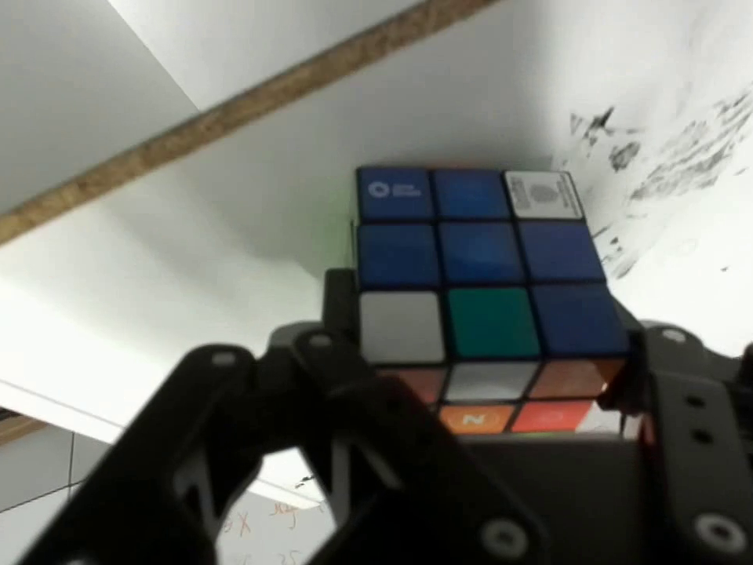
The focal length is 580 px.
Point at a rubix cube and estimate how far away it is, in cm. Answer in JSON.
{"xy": [480, 259], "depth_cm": 14.1}
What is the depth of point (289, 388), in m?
0.116
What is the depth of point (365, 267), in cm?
13.7
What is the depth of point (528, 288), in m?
0.137
